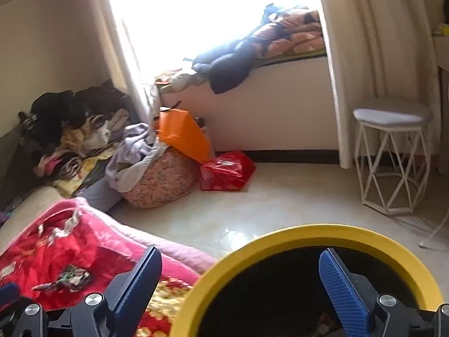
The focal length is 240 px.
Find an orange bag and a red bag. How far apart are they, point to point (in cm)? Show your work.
Orange bag: at (179, 129), depth ≈ 145.0 cm
Red bag: at (228, 171), depth ≈ 146.9 cm
Offset across the image ≈ 41.6 cm
Depth offset = 146.9 − 145.0 = 1.9 cm
Total distance = √(offset across the image² + depth offset²) = √(41.6² + 1.9²) = 41.6 cm
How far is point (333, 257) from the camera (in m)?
0.10
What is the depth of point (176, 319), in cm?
21.9
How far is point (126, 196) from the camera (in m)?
1.51
